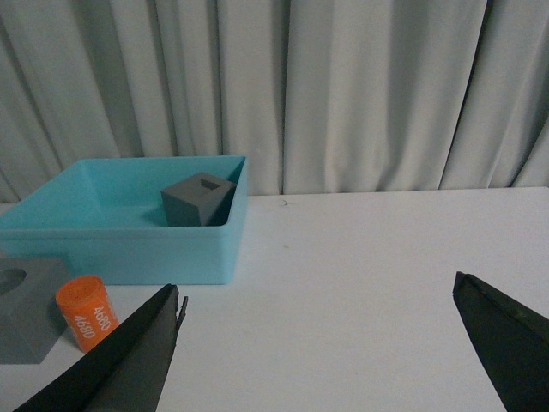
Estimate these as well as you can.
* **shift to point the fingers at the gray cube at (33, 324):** 27.5 centimetres to the left, 22.5 centimetres down
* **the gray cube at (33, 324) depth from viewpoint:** 37.2 centimetres
